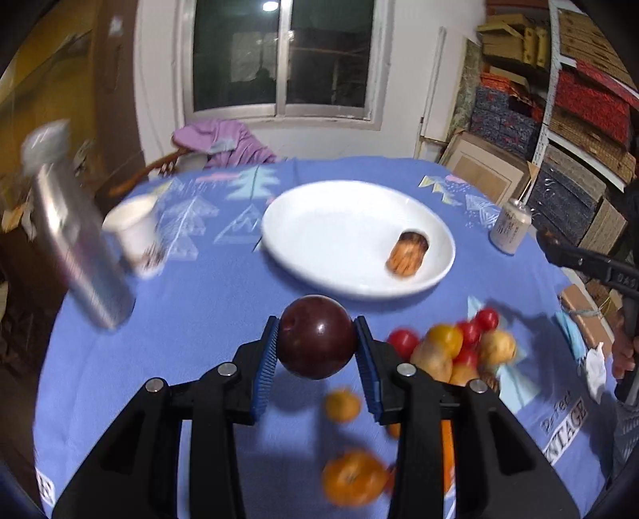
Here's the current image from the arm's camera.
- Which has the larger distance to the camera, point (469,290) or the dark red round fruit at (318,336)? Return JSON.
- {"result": "point (469,290)"}
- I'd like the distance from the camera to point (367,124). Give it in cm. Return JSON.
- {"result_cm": 130.7}
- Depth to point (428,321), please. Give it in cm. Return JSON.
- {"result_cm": 24.4}
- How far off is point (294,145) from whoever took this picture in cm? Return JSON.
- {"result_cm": 127.1}
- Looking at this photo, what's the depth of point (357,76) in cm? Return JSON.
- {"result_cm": 116.0}
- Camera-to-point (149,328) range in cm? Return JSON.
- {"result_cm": 21.1}
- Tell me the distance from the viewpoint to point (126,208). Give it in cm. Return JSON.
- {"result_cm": 23.8}
